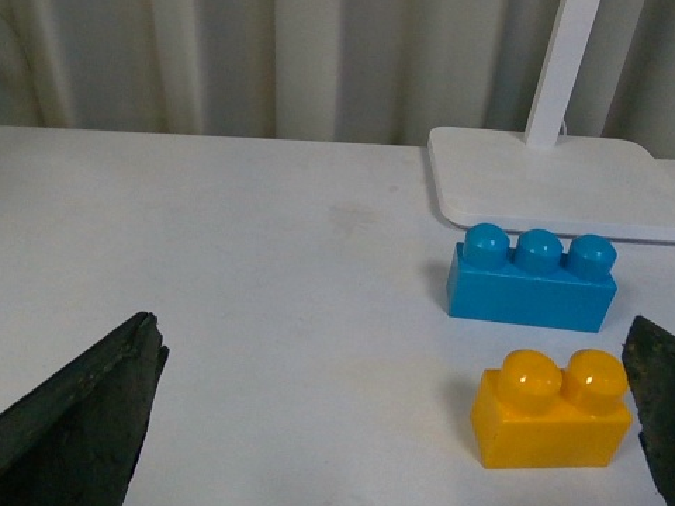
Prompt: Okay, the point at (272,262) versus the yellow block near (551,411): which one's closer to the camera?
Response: The yellow block near (551,411), by the look of it.

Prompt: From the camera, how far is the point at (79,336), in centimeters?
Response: That's 33.9 cm.

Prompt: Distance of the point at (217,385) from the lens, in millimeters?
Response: 312 mm.

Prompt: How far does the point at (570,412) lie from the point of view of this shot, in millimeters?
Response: Looks like 257 mm.

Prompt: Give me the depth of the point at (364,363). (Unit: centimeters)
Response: 33.1 cm or so.

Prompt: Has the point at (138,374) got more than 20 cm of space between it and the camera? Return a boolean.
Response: false

